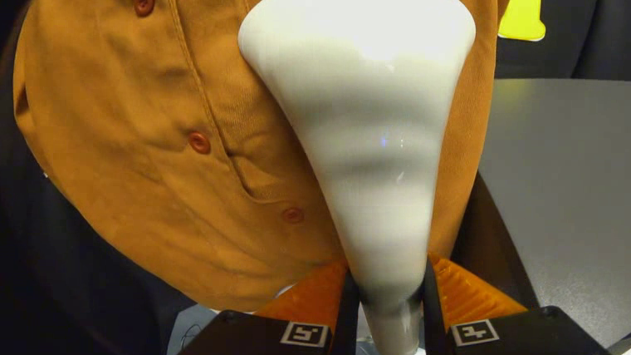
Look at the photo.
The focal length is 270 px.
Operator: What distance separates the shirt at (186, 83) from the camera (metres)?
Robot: 0.125 metres
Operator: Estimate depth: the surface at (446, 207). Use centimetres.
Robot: 16.0 centimetres
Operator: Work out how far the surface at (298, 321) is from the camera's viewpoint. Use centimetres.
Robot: 8.7 centimetres
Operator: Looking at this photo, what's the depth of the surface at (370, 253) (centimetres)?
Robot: 11.0 centimetres
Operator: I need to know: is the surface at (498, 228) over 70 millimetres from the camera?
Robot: yes
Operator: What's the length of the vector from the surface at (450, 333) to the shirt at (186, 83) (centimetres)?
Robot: 16.6 centimetres
